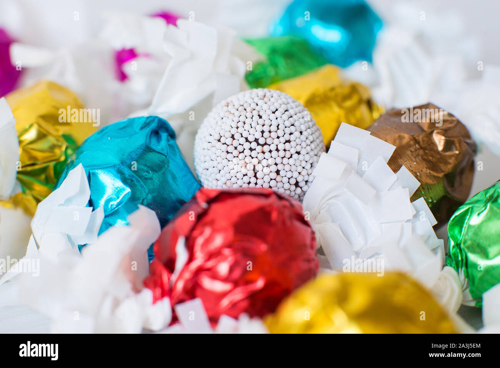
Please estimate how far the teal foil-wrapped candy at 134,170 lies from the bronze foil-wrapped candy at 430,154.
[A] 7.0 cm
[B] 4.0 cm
A
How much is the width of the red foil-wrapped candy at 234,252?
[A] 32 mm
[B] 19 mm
A
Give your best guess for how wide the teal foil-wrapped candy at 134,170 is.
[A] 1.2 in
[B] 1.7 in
A
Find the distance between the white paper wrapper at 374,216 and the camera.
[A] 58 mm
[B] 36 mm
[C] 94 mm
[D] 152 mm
D
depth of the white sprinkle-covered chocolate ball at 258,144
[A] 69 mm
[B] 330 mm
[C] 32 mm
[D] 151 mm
D
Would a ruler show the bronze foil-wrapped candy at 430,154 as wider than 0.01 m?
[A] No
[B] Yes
B
